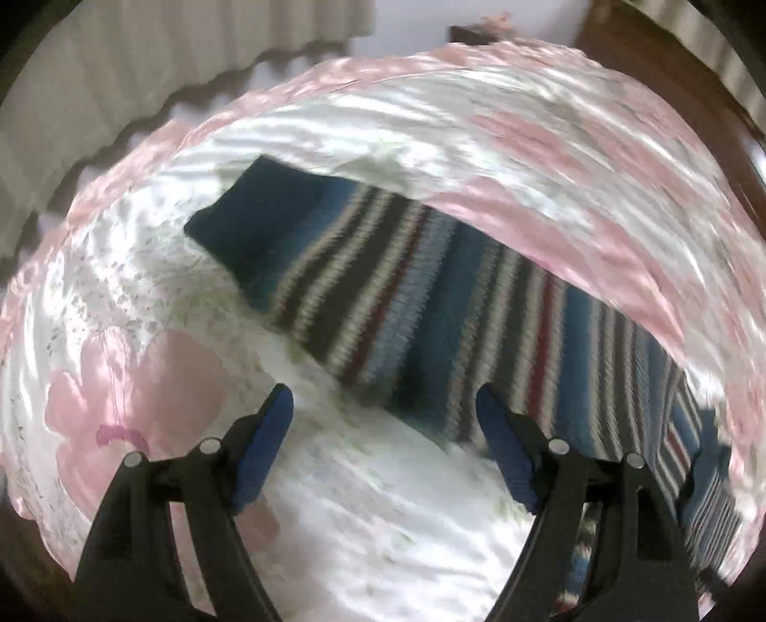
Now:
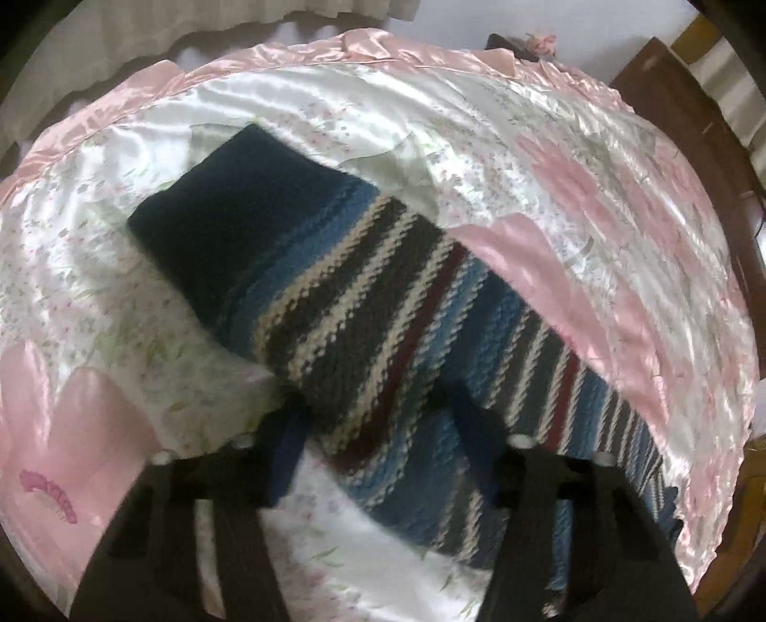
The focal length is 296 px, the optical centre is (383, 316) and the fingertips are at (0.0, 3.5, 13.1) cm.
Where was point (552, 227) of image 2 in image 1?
[514, 181]
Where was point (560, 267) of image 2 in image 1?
[526, 210]
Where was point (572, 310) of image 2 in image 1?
[544, 242]
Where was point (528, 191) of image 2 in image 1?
[487, 158]
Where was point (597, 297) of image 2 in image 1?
[572, 230]
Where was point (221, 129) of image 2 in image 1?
[239, 163]
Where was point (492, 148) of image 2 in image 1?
[450, 132]
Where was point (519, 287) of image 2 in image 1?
[486, 229]
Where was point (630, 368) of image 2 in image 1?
[621, 286]
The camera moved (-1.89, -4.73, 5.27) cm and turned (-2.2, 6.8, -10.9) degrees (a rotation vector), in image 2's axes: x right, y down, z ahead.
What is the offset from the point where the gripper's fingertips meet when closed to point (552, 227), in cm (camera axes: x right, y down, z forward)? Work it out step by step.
In image 1: (514, 181)
Lens distortion: large, but it mostly cancels out here
Without the rotation = (514, 181) rotated by (2.2, -6.8, 10.9) degrees = (499, 197)
Parallax in x = 499 - 552 = -53 px
Pixels from centre = 499 - 383 = 116 px
Depth = (focal length · move right - pixels from centre · move ahead) / parallax = (296 · (-1.89) - 116 · 5.27) / (-53) = (-559.44 - 611.32) / (-53) = -1170.76 / (-53) = 22.1 cm
Right of the camera ≈ 14.8 cm
Down from the camera ≈ -7.9 cm
Offset = (right, down, depth) - fingertips = (14.8, -7.9, 22.1) - (0.0, 3.5, 13.1) = (14.8, -11.4, 9.0) cm
Between the fingers? no
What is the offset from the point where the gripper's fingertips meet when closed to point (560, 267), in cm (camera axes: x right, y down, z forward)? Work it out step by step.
In image 1: (526, 210)
Lens distortion: large, but it mostly cancels out here
Without the rotation = (526, 210) rotated by (2.2, -6.8, 10.9) degrees = (504, 228)
Parallax in x = 504 - 560 = -56 px
Pixels from centre = 504 - 383 = 121 px
Depth = (focal length · move right - pixels from centre · move ahead) / parallax = (296 · (-1.89) - 121 · 5.27) / (-56) = (-559.44 - 637.67) / (-56) = -1197.11 / (-56) = 21.4 cm
Right of the camera ≈ 14.8 cm
Down from the camera ≈ -4.2 cm
Offset = (right, down, depth) - fingertips = (14.8, -4.2, 21.4) - (0.0, 3.5, 13.1) = (14.8, -7.7, 8.3) cm
Between the fingers? no
